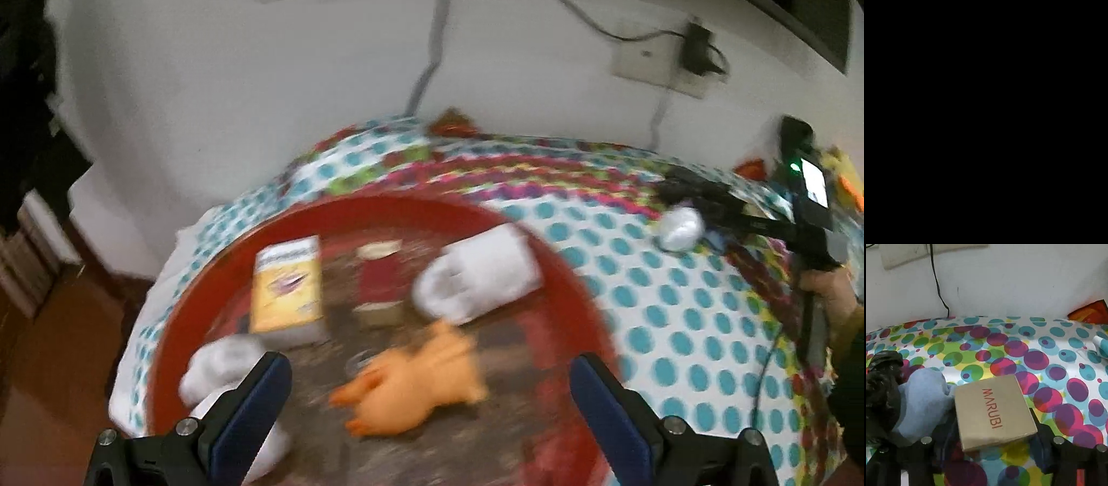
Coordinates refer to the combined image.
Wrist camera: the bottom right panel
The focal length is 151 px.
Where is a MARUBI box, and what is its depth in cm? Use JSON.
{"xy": [994, 414], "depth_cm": 8.4}
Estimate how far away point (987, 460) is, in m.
0.10
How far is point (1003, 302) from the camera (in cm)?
22.0
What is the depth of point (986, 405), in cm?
8.8
